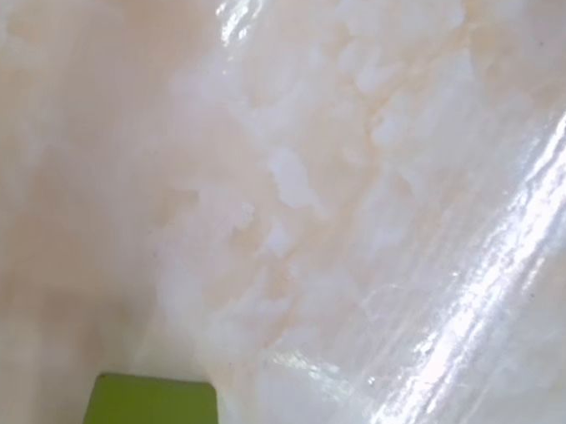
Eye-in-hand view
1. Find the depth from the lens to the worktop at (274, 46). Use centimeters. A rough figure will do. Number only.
13
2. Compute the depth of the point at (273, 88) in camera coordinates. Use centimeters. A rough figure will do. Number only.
13
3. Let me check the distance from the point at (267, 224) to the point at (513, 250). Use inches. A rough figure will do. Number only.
2
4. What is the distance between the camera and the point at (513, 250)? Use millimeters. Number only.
146
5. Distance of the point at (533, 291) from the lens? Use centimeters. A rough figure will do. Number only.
15
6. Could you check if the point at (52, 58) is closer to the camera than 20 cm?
yes
